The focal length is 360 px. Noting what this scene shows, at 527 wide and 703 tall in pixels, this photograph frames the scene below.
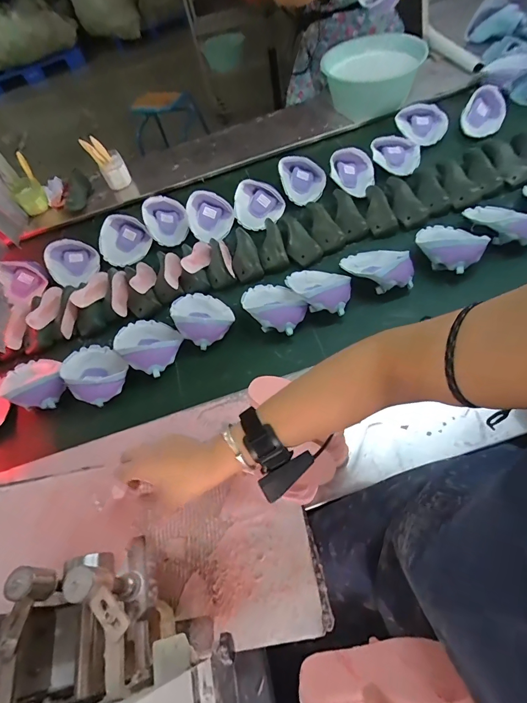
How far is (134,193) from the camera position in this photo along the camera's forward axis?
1268mm

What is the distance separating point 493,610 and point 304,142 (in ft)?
4.292

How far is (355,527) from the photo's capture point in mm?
530

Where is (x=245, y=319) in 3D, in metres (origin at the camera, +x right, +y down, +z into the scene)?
(-0.040, -0.073, 0.820)

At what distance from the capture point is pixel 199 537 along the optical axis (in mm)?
571

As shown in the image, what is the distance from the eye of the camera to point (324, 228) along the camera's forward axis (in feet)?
2.967

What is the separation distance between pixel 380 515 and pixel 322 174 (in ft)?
3.054

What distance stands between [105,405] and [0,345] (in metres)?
0.280

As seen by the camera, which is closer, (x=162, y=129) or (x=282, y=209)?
(x=282, y=209)

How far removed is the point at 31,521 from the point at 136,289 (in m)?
0.510

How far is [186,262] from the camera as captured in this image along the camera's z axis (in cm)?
88.4

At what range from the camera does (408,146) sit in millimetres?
1125

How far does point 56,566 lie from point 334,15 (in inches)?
67.96

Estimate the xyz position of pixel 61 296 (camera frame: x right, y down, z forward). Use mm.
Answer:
(-527, -143, 947)

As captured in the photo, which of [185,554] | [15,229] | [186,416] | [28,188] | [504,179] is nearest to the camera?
[185,554]

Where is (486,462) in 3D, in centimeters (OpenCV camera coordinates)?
(29.2, 14.6, 47.5)

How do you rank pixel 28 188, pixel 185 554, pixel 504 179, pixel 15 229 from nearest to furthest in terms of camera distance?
pixel 185 554 → pixel 504 179 → pixel 15 229 → pixel 28 188

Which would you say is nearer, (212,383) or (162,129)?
(212,383)

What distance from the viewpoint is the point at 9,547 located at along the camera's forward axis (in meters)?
0.589

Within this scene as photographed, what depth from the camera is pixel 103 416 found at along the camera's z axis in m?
0.761

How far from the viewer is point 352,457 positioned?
0.598m

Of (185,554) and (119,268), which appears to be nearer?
(185,554)

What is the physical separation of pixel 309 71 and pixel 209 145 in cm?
46.9
